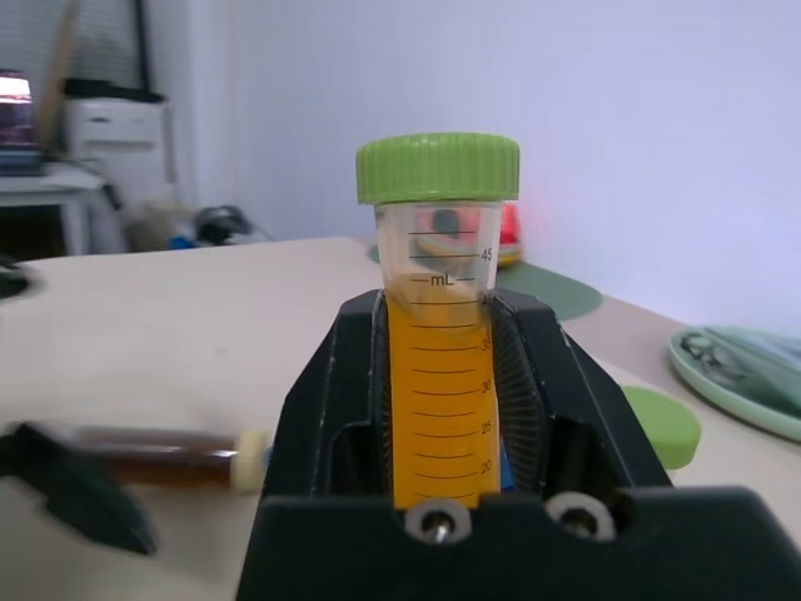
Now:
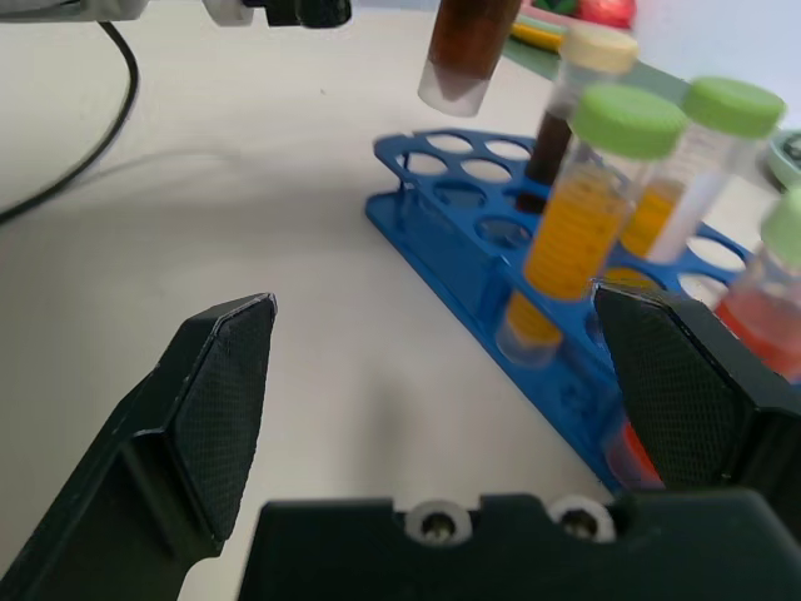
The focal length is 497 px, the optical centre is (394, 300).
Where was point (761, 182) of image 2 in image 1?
[675, 386]
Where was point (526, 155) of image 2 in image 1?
hidden
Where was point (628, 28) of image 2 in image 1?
[516, 240]
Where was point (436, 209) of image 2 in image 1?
hidden
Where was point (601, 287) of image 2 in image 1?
on the gripper
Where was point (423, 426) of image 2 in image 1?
out of view
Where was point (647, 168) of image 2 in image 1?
hidden
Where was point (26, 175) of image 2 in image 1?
out of view
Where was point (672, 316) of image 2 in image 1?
on the gripper
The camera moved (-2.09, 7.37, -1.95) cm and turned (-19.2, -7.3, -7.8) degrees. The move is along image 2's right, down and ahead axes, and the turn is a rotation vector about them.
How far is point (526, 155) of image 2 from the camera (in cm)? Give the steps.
Same point in image 1: hidden, so can't triangulate
Depth by eye ≈ 33.1 cm
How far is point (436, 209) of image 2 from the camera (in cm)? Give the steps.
Same point in image 1: hidden, so can't triangulate
Depth by eye ≈ 23.2 cm
